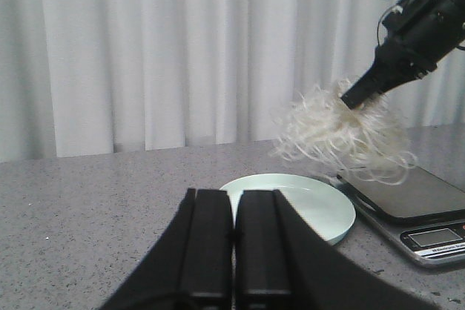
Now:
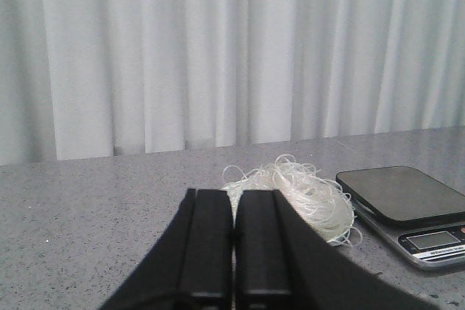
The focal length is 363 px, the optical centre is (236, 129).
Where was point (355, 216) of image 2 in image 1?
[356, 213]
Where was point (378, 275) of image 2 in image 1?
[380, 273]
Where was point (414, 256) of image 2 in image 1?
[415, 253]
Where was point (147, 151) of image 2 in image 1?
[147, 148]
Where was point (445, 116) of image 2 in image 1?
[446, 113]
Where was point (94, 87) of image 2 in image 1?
[94, 83]
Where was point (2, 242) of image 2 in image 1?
[2, 240]
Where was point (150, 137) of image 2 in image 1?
[150, 134]
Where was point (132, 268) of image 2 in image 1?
[133, 266]
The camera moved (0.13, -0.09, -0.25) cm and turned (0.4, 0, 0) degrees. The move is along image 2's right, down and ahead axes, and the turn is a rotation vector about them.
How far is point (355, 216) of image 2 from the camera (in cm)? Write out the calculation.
In image 1: (356, 213)
Lens distortion: small
Without the rotation = (356, 213) rotated by (-0.4, 0, 0) degrees = (356, 216)
Disparity in x = 356 − 355 = 1 px, too small to triangulate
Depth ≈ 48.2 cm
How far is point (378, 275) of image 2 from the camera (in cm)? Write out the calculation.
In image 1: (380, 273)
Lens distortion: small
Without the rotation = (380, 273) rotated by (-0.4, 0, 0) degrees = (380, 276)
Disparity in x = 380 − 378 = 2 px, too small to triangulate
Depth ≈ 38.0 cm
